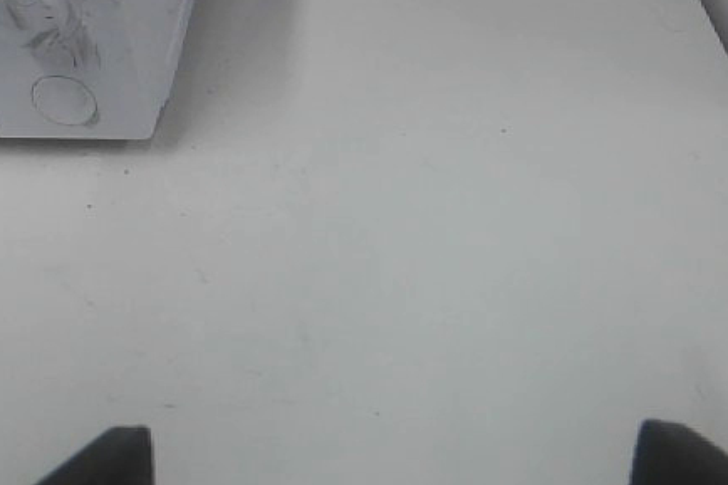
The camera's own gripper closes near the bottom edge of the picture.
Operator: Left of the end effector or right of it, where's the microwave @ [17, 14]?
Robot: left
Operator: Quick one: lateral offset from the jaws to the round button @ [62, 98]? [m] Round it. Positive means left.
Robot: 0.18
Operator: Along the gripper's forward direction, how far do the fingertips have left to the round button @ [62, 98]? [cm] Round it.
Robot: 39
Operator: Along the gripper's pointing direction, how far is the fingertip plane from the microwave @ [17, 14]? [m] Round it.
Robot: 0.35
